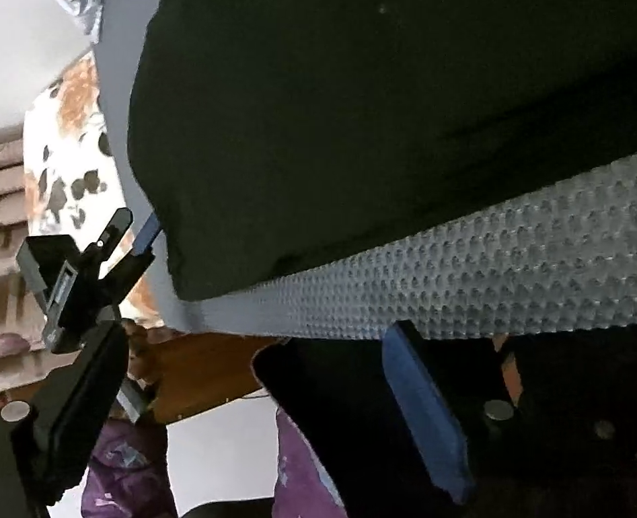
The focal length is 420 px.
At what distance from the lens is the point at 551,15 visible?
7.1 centimetres

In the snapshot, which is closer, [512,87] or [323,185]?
[512,87]

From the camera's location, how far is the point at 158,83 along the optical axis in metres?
0.245

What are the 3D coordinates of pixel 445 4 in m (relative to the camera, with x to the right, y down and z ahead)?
(0.037, -0.066, 0.092)

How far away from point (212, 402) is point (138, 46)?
3.592 ft

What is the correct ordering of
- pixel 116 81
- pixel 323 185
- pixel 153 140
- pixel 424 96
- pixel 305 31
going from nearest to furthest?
1. pixel 424 96
2. pixel 305 31
3. pixel 323 185
4. pixel 153 140
5. pixel 116 81

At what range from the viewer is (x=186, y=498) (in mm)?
1079

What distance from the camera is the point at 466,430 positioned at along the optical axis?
0.252 ft

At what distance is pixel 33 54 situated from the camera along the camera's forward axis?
2.141 ft

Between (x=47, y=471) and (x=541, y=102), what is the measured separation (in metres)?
0.135

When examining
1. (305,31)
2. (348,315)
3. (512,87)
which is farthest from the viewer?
(348,315)

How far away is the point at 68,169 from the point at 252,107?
710 mm

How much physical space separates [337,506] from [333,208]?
0.165m

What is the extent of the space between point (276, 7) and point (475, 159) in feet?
0.334

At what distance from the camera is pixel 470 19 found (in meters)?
0.088

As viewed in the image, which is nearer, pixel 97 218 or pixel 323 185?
pixel 323 185

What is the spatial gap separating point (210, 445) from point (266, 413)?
21.6cm

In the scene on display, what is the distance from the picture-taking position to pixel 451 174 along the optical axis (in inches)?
4.52

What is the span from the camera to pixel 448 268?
0.132 m

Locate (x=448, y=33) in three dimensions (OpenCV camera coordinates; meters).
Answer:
(0.037, -0.058, 0.095)

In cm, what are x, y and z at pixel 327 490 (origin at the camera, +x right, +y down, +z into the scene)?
(1.0, 13.5, 21.5)

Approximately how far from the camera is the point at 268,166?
0.613ft

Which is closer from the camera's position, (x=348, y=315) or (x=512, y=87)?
(x=512, y=87)
